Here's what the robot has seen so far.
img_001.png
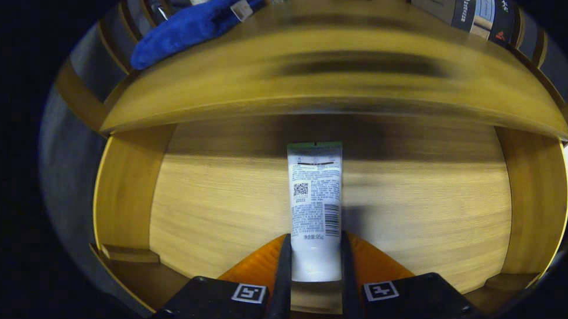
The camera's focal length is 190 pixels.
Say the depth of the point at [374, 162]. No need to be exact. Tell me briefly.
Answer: Looks like 0.18 meters.
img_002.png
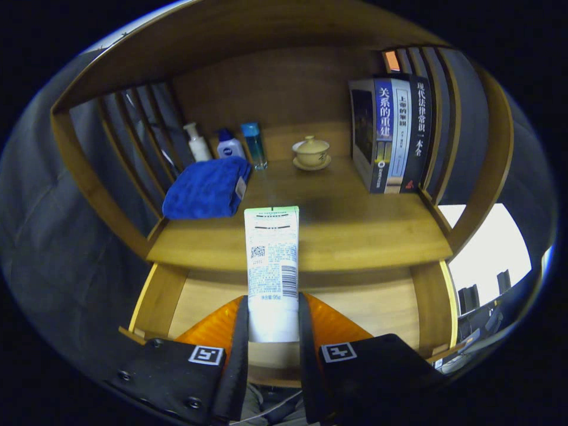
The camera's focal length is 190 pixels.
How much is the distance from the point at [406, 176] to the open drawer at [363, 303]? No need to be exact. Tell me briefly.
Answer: It comes to 0.29 meters.
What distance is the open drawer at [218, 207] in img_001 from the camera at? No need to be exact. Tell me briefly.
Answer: The open drawer at [218, 207] in img_001 sits about 0.22 meters away.
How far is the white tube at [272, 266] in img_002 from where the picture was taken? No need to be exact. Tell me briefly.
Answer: Approximately 0.15 meters.
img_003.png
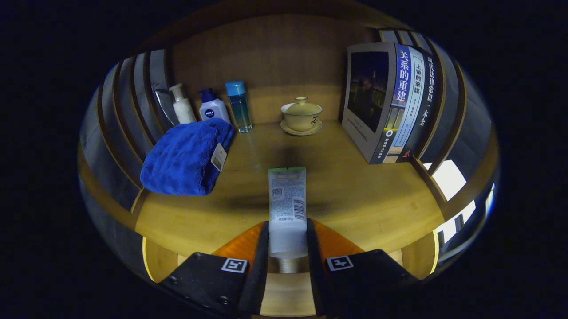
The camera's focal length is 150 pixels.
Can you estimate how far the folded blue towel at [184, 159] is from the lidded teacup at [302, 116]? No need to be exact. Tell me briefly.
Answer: About 0.23 meters, straight-line.
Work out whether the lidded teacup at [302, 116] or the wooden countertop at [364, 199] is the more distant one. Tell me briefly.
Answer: The lidded teacup lies farther out.
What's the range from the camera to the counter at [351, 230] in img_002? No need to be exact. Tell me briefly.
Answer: Depth: 0.30 meters.
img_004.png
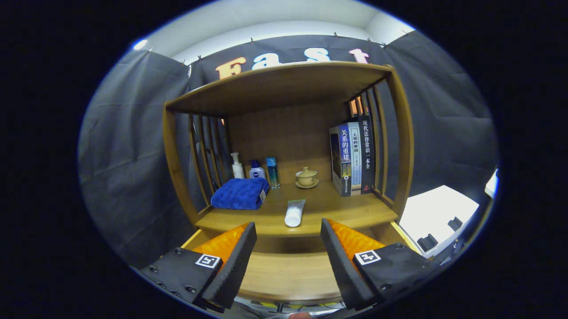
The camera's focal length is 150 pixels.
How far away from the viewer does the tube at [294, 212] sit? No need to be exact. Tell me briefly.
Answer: Looks like 0.34 meters.
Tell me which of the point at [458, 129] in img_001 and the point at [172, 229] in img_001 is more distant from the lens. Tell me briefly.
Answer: That would be the point at [172, 229] in img_001.
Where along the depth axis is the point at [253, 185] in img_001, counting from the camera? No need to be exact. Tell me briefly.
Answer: Close to 0.21 meters.
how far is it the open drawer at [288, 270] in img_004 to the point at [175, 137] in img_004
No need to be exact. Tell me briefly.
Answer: Estimated: 0.53 meters.
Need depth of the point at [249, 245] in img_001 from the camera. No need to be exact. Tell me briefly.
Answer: That's 0.19 meters.
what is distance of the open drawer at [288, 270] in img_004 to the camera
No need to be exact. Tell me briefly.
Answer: Approximately 0.29 meters.
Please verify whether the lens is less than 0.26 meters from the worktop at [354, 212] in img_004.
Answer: No
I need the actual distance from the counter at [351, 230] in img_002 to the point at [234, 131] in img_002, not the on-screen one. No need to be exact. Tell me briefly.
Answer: They're about 0.42 meters apart.
